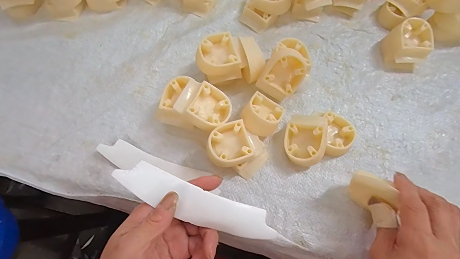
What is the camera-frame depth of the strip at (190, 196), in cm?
22.9
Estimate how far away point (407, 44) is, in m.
0.333
